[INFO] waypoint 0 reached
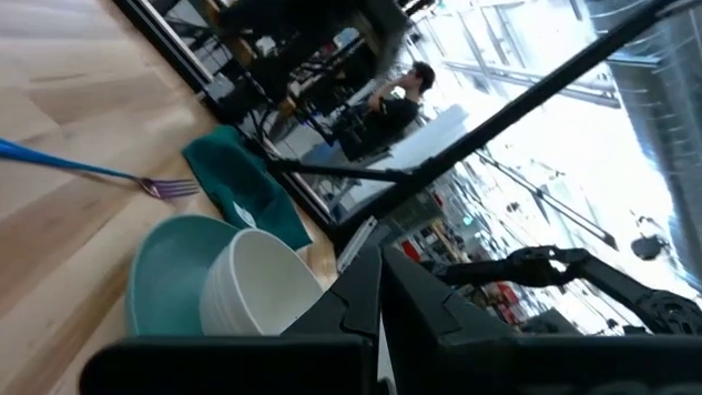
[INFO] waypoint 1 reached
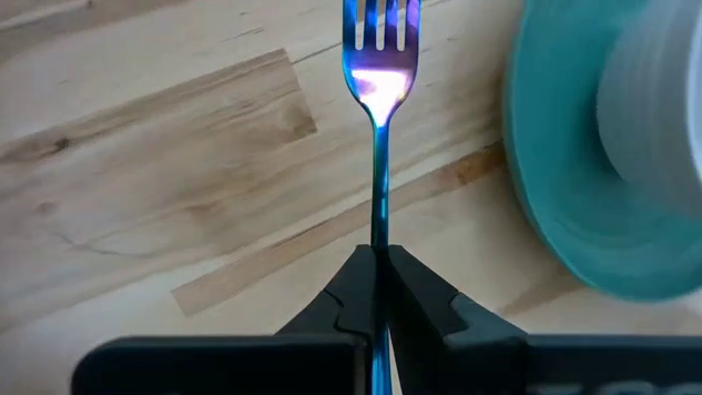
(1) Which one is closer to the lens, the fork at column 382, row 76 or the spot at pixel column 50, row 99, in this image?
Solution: The fork at column 382, row 76.
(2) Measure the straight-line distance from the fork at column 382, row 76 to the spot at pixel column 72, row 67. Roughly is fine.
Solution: 6 inches.
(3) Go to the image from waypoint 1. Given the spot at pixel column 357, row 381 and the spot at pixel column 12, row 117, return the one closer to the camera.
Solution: The spot at pixel column 357, row 381.
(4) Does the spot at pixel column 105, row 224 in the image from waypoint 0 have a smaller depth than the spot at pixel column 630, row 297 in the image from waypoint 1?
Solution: No.
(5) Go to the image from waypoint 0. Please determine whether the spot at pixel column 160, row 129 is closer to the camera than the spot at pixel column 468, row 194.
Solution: Yes.
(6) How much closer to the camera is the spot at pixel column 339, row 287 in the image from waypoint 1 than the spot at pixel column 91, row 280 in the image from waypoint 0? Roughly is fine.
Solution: 8 inches.
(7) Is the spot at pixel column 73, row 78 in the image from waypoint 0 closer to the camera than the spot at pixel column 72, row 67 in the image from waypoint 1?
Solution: No.
